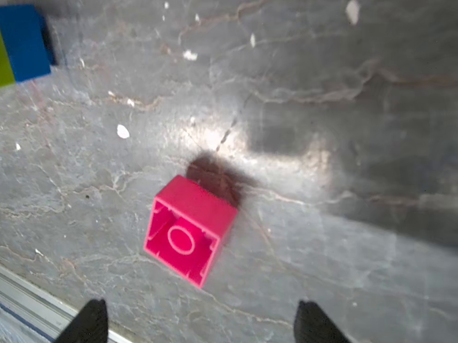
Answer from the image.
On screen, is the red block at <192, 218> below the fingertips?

no

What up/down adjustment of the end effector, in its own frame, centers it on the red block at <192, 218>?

0.2 cm up

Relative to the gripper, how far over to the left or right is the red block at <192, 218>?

0.7 cm to the left

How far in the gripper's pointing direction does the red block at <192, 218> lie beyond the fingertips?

3.9 cm

